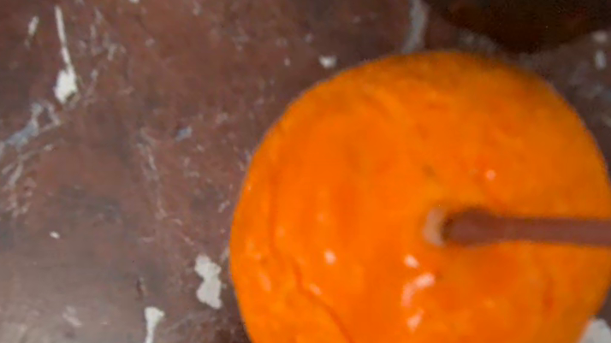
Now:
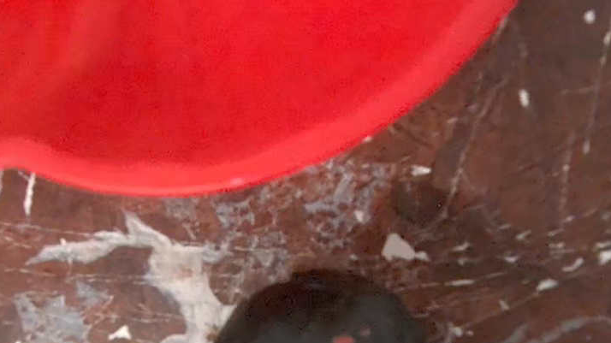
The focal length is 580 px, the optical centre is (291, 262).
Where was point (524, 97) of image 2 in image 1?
out of view
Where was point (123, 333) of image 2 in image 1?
out of view
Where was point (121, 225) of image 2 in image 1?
out of view
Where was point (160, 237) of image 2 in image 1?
out of view
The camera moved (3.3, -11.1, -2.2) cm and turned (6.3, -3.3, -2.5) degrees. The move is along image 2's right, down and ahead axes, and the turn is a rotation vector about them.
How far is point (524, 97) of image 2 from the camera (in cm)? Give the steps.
Match in image 1: out of view, so can't triangulate
Depth: about 11.3 cm
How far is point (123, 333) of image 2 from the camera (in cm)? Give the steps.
Match in image 1: out of view, so can't triangulate
Depth: about 12.5 cm
